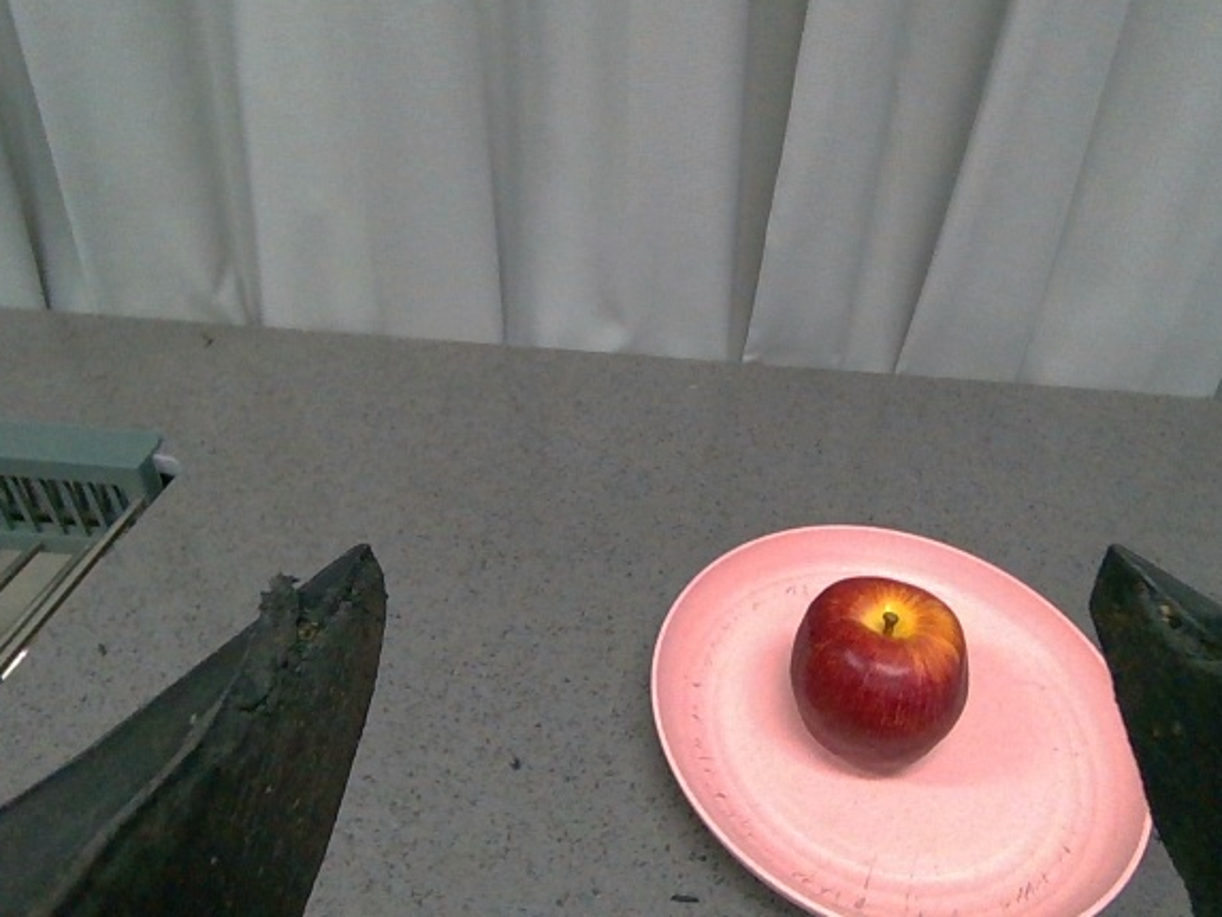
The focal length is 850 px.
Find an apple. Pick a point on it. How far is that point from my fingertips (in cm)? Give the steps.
Where the fingertips would meet: pixel (738, 572), depth ≈ 10.2 cm
Apple: pixel (877, 655), depth ≈ 35.7 cm
Forward = object depth - fingertip depth = 35.7 - 10.2 = 25.5 cm
Right of the fingertips ≈ 8.5 cm
Down from the fingertips ≈ 8.2 cm
Straight-line distance = √(forward² + right² + down²) = √(25.5² + 8.5² + 8.2²) = 28.1 cm
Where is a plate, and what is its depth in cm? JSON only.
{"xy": [1020, 819], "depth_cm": 37.1}
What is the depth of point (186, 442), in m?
0.59
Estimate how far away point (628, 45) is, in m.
0.58
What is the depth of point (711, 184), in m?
0.63
